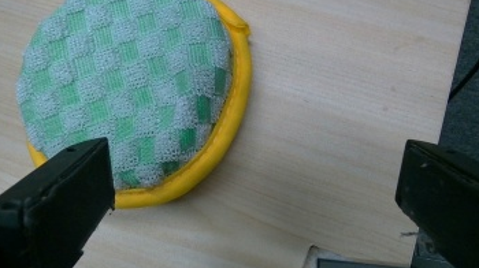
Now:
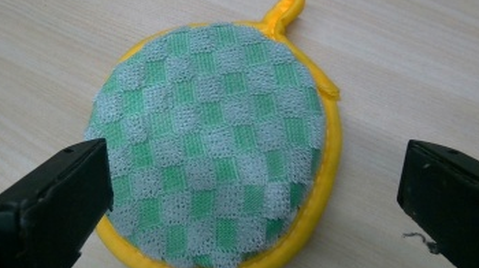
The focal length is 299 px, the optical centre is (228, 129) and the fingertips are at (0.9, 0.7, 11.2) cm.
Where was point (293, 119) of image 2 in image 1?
[197, 45]
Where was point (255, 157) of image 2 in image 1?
[167, 81]
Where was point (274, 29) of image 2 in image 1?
out of view
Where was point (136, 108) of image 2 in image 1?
[61, 55]
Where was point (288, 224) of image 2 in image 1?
[201, 137]
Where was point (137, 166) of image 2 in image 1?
[66, 105]
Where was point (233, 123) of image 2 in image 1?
[147, 56]
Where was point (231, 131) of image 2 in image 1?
[146, 64]
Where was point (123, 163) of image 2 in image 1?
[53, 104]
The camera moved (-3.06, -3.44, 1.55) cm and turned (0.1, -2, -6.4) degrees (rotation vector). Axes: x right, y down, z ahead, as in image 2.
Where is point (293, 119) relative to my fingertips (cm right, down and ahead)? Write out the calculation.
Same point in image 1: (197, 45)
Lens distortion: small
With the camera's turn undone = (197, 45) rotated by (-0.1, 2, 6.4) degrees = (217, 43)
Shift in x = 217 - 293 = -76 px
Pixels from centre = 217 - 228 = -11 px
Depth = (focal length * move right - pixels from centre * move ahead) / shift = (299 * (-3.06) - (-11) * 1.55) / (-76) = (-914.94 - (-17.05)) / (-76) = -897.89 / (-76) = 11.8 cm
Right of the camera = (x - centre x) * depth / focal length = (293 - 228) * 11.8 / 299 = 2.6 cm
Down from the camera = (y - centre y) * depth / focal length = (119 - 129) * 11.8 / 299 = -0.4 cm
Offset = (right, down, depth) - fingertips = (2.6, -0.4, 11.8) - (0.9, 0.7, 11.2) = (1.7, -1.1, 0.6) cm
Between the fingers? maybe
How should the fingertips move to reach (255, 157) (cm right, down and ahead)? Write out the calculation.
Same point in image 1: (167, 81)
Lens distortion: small
With the camera's turn undone = (167, 81) rotated by (-0.1, 2, 6.4) degrees = (183, 76)
Shift in y = 76 - 157 = -81 px
Pixels from centre = 76 - 129 = -53 px
Depth = (focal length * move down - pixels from centre * move ahead) / shift = (299 * (-3.44) - (-53) * 1.55) / (-81) = (-1028.56 - (-82.15)) / (-81) = -946.41 / (-81) = 11.7 cm
Right of the camera = (x - centre x) * depth / focal length = (255 - 228) * 11.7 / 299 = 1.1 cm
Down from the camera = (y - centre y) * depth / focal length = (157 - 129) * 11.7 / 299 = 1.1 cm
Offset = (right, down, depth) - fingertips = (1.1, 1.1, 11.7) - (0.9, 0.7, 11.2) = (0.2, 0.4, 0.5) cm
Between the fingers? yes
